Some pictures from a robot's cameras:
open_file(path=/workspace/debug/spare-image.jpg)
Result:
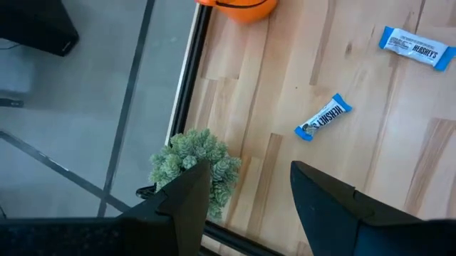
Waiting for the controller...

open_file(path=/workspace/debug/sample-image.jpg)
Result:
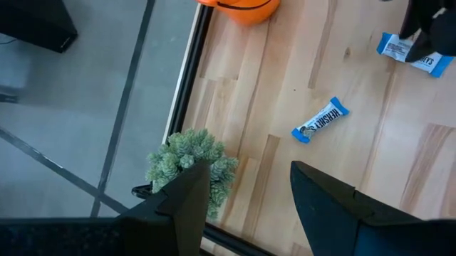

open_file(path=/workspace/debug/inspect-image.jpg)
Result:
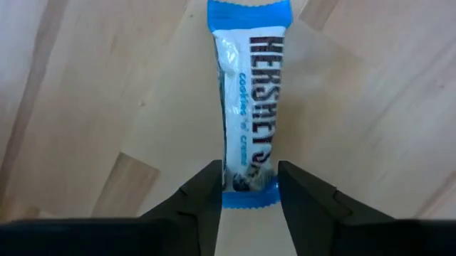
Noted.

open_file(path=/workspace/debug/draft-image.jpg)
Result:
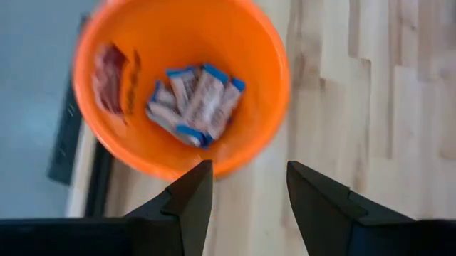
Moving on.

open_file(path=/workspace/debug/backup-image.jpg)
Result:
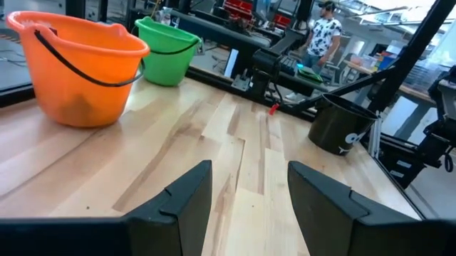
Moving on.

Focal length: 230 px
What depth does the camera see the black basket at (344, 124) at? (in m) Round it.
0.5 m
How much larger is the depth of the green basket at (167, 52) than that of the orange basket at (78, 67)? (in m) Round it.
0.3 m
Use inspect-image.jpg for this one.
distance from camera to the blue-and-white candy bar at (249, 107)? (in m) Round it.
0.1 m
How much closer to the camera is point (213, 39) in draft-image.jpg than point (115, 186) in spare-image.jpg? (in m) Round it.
1.5 m
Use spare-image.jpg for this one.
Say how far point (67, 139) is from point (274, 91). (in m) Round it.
2.2 m
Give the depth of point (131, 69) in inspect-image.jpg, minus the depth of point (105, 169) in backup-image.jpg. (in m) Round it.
-0.2 m
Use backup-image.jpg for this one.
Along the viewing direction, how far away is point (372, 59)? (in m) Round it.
3.4 m
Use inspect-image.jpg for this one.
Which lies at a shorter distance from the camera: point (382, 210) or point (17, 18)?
point (17, 18)
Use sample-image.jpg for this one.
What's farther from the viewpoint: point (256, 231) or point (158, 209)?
point (256, 231)
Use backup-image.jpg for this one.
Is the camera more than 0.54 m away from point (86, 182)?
no
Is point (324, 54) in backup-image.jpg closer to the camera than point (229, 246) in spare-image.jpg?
no
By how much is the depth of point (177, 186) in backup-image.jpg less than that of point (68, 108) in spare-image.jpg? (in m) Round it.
1.9 m
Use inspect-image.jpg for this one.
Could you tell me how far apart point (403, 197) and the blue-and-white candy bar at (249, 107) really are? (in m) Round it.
0.1 m
